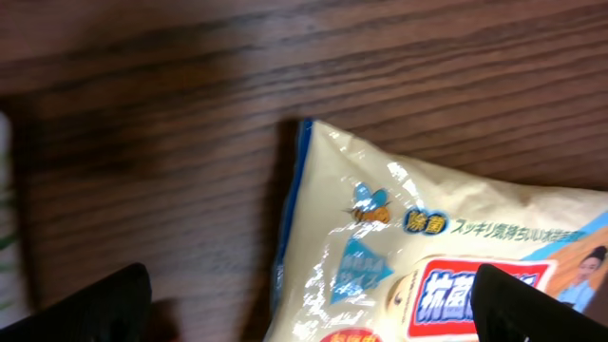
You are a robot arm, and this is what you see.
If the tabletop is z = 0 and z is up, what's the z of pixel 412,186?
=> 2.7 cm.
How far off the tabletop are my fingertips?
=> 5.1 cm.
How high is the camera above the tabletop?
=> 12.7 cm.
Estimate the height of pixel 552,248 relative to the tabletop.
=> 3.2 cm.
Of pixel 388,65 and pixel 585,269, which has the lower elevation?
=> Pixel 388,65.
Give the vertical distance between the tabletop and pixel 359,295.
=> 2.9 cm.
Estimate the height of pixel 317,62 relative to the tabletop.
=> 0.0 cm.
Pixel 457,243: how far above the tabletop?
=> 3.1 cm.
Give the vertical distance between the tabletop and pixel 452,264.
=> 3.0 cm.
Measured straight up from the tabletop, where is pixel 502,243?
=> 3.2 cm.
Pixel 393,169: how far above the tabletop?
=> 2.5 cm.
